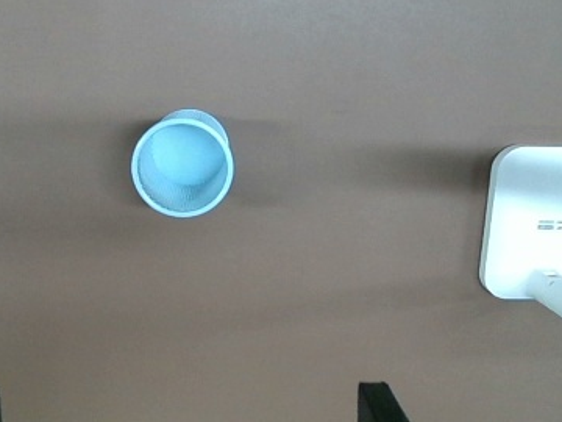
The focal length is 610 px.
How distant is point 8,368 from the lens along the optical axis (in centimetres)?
66.9

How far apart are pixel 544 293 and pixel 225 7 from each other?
1.430 feet

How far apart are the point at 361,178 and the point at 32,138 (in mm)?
346

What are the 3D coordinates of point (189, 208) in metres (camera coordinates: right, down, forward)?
(-0.085, -0.002, 0.554)

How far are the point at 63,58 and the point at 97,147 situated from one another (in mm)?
96

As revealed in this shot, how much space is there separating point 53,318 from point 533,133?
0.55m

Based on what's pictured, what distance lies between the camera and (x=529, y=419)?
754mm

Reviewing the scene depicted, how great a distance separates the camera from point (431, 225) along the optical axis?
67.1 cm

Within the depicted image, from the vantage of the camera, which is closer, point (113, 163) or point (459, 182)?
point (113, 163)

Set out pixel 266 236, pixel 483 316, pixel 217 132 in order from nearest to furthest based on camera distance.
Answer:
1. pixel 217 132
2. pixel 266 236
3. pixel 483 316

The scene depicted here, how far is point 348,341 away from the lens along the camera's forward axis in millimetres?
701

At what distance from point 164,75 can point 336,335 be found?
0.34m

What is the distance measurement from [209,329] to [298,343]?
10.2 centimetres

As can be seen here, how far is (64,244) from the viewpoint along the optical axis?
63.5 centimetres

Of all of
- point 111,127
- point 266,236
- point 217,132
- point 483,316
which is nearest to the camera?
point 217,132

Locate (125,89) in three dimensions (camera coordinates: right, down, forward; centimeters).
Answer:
(-15.8, -12.3, 59.5)

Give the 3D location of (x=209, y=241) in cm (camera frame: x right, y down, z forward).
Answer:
(-7.8, 3.2, 65.0)

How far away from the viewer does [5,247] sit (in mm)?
629

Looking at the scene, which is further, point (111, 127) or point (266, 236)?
point (266, 236)

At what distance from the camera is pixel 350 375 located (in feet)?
2.34

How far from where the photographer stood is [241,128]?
0.62m

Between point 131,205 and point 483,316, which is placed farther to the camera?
point 483,316

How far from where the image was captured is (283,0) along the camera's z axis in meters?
0.59
